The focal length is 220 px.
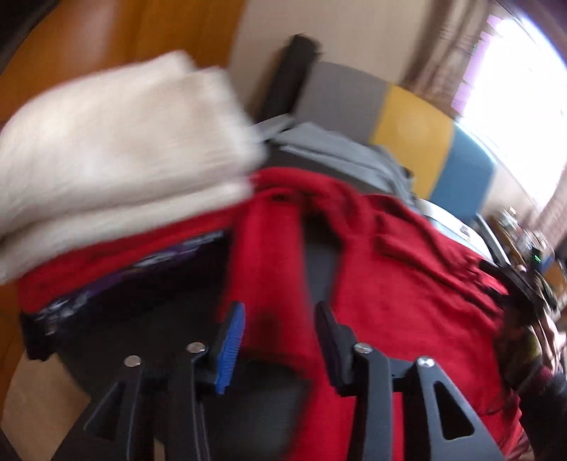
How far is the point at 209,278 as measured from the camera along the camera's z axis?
0.615ft

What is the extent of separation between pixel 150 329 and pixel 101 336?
0.047 metres

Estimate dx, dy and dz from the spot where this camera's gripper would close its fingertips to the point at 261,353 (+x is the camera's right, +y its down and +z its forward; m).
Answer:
(-0.013, 0.043, 0.017)

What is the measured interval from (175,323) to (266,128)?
68.8cm

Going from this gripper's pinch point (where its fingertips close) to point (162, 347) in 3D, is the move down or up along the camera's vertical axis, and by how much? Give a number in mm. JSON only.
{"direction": "down", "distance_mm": 40}

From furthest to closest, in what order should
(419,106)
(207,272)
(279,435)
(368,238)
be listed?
(419,106) > (368,238) > (207,272) > (279,435)

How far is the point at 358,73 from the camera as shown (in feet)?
2.321

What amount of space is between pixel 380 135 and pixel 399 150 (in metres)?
0.110

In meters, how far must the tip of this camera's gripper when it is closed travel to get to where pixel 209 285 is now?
0.081

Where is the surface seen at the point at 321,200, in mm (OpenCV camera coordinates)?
(55, -61, 273)

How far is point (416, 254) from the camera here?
25.0 cm

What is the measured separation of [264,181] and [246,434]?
10.29 inches

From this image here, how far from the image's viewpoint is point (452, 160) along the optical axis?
0.742m

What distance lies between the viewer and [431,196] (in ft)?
2.805

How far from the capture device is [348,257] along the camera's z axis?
0.238m

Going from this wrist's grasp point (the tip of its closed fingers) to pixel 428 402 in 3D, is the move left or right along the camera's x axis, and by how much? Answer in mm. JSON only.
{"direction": "right", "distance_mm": 45}

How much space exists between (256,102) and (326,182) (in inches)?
44.26

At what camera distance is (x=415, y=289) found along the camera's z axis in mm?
223

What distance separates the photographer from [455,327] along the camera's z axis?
190 mm

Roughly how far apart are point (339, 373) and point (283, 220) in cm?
19.3

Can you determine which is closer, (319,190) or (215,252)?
(215,252)

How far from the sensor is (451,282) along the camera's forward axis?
23.1cm

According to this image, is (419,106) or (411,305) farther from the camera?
(419,106)

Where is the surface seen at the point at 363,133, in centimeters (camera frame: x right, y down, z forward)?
(37.4, -50.5, 82.1)

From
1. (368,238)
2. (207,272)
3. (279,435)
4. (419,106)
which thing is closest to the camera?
(279,435)

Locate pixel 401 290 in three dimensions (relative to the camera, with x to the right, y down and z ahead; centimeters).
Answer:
(14.0, 4.9, 21.9)
